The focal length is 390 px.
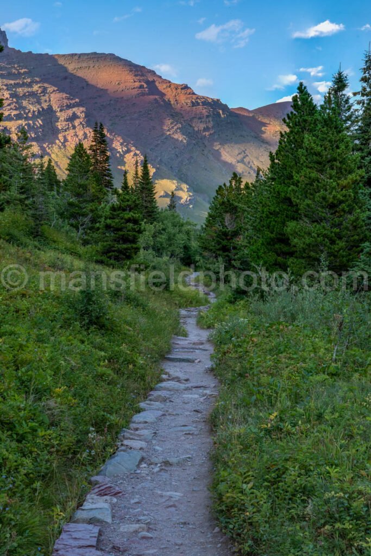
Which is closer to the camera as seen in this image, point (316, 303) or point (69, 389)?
point (69, 389)

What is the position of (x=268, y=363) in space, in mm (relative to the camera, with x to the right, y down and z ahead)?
(1721, 1784, 8086)

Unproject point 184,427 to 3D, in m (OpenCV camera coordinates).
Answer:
(-0.02, 2.80, 7.25)

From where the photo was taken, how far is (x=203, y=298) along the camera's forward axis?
29812mm

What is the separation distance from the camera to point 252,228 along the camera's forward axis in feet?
96.4

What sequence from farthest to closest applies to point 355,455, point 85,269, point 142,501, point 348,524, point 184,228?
point 184,228 > point 85,269 > point 142,501 > point 355,455 > point 348,524

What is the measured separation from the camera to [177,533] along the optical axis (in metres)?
4.30

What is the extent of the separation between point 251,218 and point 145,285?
34.5ft

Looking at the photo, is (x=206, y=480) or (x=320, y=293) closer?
(x=206, y=480)

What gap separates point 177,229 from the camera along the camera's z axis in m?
63.0

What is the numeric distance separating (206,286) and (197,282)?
11.9ft

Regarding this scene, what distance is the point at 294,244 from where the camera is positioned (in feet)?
61.7

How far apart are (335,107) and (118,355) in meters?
16.4

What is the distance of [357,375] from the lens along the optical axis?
6.82 metres

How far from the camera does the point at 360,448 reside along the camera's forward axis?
4223 mm

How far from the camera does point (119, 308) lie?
13531 millimetres

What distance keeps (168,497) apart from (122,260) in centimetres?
2511

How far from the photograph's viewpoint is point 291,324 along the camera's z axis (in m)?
10.6

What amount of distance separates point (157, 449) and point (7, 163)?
46563 millimetres

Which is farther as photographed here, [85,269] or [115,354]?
[85,269]

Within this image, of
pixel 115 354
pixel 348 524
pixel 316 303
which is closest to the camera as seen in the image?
pixel 348 524

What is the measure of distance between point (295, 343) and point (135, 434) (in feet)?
14.0

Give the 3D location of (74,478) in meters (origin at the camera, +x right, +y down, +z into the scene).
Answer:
(-1.43, 2.59, 5.00)
